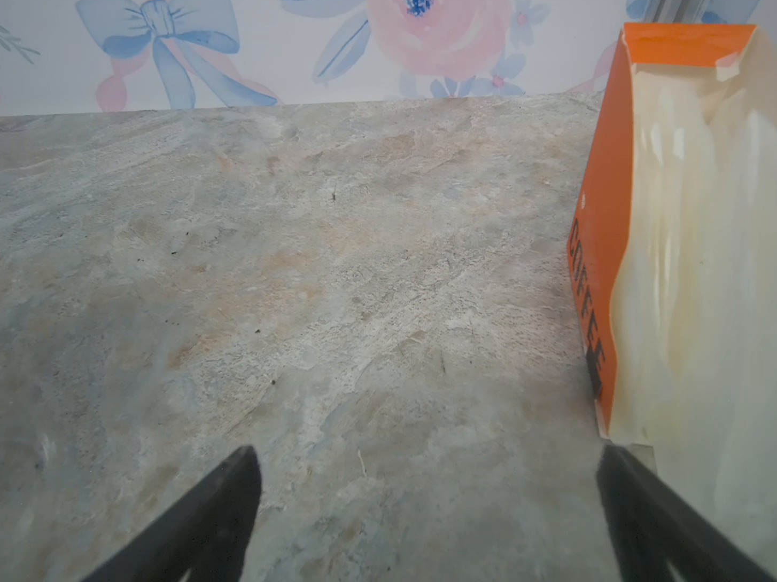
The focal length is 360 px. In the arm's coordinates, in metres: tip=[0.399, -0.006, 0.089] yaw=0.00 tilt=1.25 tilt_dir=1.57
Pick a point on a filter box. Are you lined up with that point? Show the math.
Filter box: pixel (709, 252)
Where the gripper would land if it went straight down: (425, 531)
Offset right in the picture ≈ 0.095 m
Offset up in the picture ≈ 0.054 m
Picture right, in the arm's axes = (cos(yaw), sin(yaw)) = (cos(0.00), sin(0.00)) = (1.000, 0.000)
Picture up, in the arm's axes = (-sin(yaw), cos(yaw)) = (0.000, 1.000)
Move = offset right × picture right + offset up × picture up = 0.095 × (1.000, 0.000) + 0.054 × (0.000, 1.000) = (0.095, 0.054) m
Goal = tip + move = (0.399, -0.006) + (0.095, 0.054) = (0.494, 0.048) m
Distance to move = √(0.095² + 0.054²) = 0.109 m
Lined up (within 0.02 m)? 0.109 ≥ 0.02, so no
